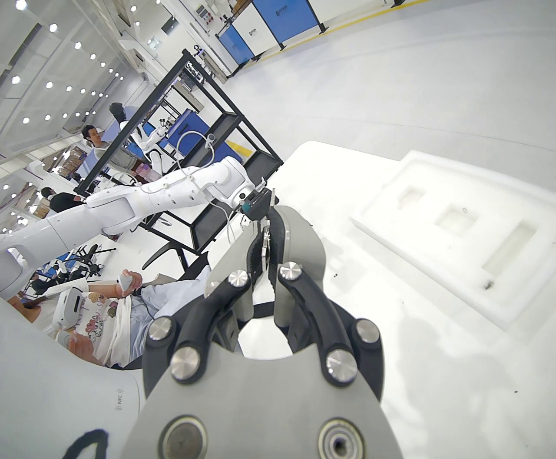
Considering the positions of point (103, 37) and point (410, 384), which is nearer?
point (410, 384)

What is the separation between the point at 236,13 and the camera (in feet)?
13.580

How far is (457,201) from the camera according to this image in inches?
13.81

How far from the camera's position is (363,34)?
7.711 ft

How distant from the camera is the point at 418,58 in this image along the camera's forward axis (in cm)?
155.1

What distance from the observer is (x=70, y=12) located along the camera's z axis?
129.90 inches

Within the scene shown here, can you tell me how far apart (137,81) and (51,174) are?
3.246 m

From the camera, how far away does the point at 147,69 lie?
5368 millimetres

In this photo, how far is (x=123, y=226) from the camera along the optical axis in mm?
523

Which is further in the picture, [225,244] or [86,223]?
[225,244]

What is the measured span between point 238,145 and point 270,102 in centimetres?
82.1

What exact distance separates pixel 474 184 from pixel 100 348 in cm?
115.5

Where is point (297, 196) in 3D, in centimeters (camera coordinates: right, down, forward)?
(8.5, -7.0, 67.3)

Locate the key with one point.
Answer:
(265, 244)

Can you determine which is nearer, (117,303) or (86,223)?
(86,223)

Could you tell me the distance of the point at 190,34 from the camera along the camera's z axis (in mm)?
4818

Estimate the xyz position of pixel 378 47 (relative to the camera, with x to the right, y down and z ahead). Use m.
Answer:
(1.104, -1.746, 2.000)

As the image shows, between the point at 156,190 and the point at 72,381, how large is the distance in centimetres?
39.6
